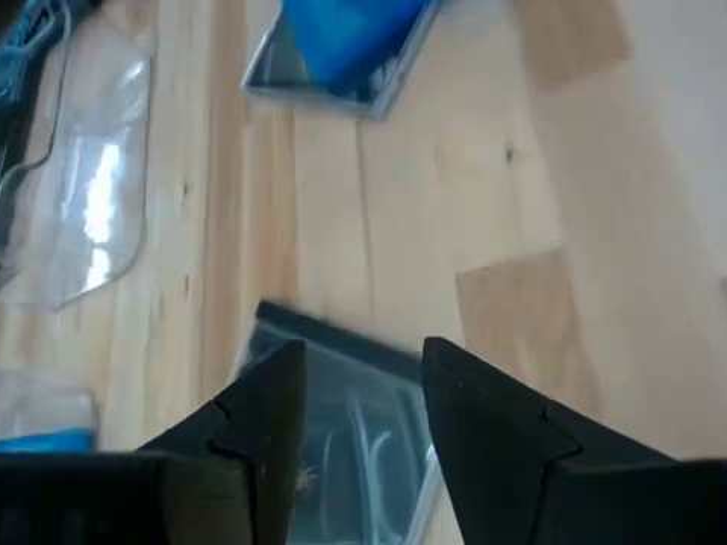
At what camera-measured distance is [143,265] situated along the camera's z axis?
366 mm

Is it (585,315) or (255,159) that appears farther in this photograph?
(255,159)

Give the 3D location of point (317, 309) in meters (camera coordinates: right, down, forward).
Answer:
(-0.026, 0.021, 0.271)

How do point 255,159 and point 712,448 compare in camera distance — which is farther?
point 255,159

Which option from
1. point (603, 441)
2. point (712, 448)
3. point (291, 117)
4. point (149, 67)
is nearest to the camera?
point (603, 441)

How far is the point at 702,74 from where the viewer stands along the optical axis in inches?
8.32

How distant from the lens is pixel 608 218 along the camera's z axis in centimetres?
21.2

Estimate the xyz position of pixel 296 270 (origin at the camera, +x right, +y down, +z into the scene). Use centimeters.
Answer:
(-4.0, -0.1, 28.7)

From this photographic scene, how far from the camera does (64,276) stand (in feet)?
1.392

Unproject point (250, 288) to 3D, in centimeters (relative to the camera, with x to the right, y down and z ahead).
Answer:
(-7.1, 1.0, 30.2)

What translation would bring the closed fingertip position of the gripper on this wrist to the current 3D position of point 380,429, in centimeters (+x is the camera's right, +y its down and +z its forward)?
(0.7, 5.2, 11.6)

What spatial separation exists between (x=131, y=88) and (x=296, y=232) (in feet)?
0.960

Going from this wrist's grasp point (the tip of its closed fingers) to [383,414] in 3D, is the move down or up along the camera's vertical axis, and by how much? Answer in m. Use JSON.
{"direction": "down", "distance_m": 0.045}

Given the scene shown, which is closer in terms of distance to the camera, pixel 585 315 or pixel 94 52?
pixel 585 315

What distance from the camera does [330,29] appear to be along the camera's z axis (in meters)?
0.296

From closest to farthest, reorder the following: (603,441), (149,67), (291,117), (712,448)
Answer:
(603,441)
(712,448)
(291,117)
(149,67)

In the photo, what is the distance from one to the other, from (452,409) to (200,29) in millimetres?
443

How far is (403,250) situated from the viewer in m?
0.256

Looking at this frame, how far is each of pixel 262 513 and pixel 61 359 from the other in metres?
0.402

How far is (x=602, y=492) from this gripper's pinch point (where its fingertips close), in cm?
6.3

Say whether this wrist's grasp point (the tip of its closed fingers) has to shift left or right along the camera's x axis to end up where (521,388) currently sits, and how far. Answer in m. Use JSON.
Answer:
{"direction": "right", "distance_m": 0.025}

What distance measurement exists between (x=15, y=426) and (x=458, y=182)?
411 mm

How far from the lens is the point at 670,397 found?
18.3cm

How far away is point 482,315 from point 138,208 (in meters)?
0.301

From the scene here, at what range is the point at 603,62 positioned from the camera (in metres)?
0.234

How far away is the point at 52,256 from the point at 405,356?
389mm

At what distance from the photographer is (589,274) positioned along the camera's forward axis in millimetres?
209
